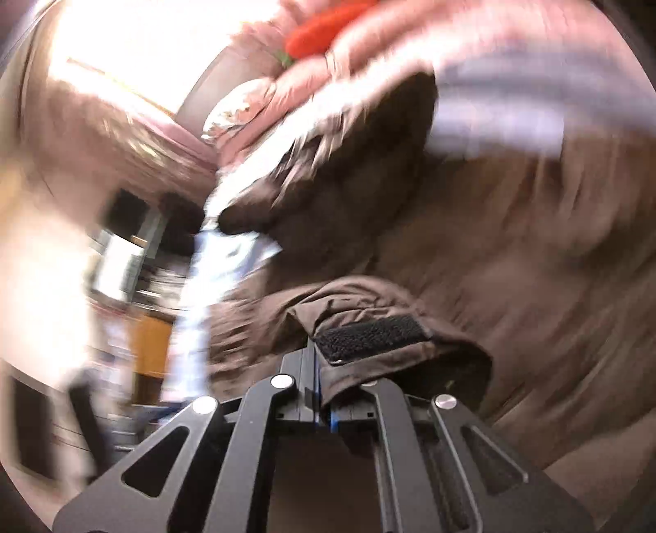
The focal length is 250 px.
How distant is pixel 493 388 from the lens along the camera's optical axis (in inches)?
5.50

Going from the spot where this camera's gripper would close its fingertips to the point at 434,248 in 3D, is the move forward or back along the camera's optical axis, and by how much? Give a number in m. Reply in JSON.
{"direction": "forward", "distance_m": 0.121}

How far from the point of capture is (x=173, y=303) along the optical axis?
1.449 metres

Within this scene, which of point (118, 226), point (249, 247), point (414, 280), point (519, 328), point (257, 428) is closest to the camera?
point (257, 428)

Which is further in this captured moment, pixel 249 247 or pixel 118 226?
pixel 118 226

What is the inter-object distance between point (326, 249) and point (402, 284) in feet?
0.407

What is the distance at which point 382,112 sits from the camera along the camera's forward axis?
25.6 centimetres

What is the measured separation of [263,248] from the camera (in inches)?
18.72

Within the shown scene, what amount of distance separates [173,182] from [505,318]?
1.696 meters

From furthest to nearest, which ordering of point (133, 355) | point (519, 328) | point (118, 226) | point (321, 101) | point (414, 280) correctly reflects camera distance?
point (118, 226)
point (133, 355)
point (321, 101)
point (414, 280)
point (519, 328)

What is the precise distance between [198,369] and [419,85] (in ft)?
2.092

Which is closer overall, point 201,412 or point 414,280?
point 201,412

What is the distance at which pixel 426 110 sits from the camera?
0.882 ft

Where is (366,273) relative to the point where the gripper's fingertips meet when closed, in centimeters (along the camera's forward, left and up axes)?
(17.0, -4.9, 3.0)

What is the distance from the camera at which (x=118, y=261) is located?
1230 millimetres

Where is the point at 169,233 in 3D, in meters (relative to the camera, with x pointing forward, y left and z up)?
(1.671, 1.202, 0.264)

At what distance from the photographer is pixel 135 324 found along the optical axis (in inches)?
47.73

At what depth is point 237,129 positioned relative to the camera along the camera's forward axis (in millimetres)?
908

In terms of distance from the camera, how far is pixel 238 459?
0.045 metres

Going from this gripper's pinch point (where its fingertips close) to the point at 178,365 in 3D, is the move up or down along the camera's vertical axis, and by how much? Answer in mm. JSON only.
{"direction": "down", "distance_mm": 223}

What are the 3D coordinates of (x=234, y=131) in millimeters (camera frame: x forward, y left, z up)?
(914, 385, 582)

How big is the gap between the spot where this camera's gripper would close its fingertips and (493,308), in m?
0.144

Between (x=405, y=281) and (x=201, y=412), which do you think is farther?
(x=405, y=281)

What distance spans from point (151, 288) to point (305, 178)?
5.129ft

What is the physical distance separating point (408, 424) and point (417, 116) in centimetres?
33.9

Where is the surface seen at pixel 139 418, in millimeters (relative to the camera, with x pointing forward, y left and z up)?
(217, 243, -197)

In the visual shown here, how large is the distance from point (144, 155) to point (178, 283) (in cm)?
98.8
